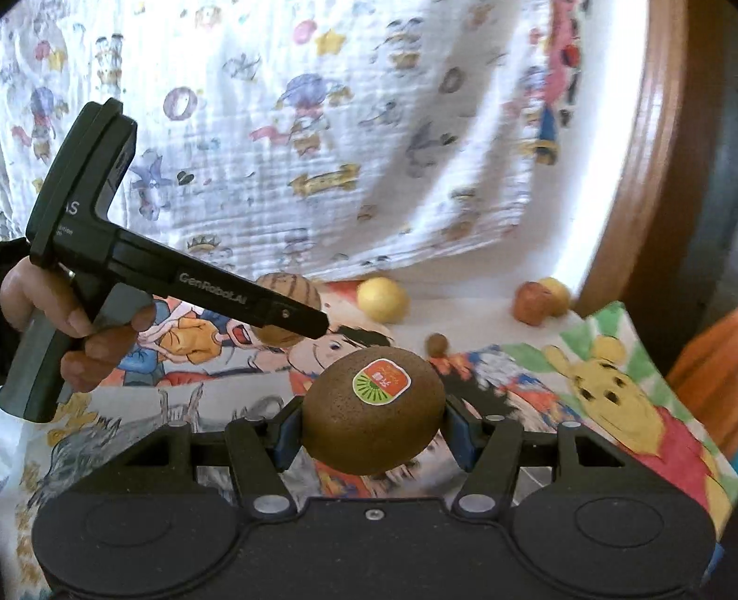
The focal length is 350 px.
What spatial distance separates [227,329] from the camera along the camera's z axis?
367 mm

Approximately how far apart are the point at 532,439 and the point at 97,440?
29.7cm

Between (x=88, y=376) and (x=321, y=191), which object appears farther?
(x=321, y=191)

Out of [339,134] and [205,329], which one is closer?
[339,134]

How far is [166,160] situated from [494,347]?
429 millimetres

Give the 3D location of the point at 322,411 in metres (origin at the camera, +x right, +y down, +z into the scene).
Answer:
(-0.016, 0.037, 0.112)

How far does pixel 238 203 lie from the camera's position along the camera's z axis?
1.081 ft

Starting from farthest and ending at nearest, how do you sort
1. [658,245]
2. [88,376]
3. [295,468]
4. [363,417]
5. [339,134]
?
1. [658,245]
2. [339,134]
3. [295,468]
4. [88,376]
5. [363,417]

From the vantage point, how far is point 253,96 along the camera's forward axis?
279mm

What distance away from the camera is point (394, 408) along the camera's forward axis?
0.358ft

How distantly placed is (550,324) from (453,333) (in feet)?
0.599

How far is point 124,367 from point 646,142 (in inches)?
28.27

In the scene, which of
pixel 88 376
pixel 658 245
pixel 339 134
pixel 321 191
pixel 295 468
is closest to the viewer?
pixel 88 376

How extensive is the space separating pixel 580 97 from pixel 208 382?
624mm

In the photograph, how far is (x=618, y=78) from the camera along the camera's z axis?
37.1 centimetres

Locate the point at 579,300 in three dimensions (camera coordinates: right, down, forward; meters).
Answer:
(0.356, -0.003, 0.516)

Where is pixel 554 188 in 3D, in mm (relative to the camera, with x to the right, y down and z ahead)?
(290, -179, 478)

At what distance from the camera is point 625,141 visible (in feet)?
1.289

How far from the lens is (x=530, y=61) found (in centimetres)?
33.3

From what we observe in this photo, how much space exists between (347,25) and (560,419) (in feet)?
1.468

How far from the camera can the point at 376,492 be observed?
0.763ft

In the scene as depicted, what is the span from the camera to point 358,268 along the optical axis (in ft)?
1.385
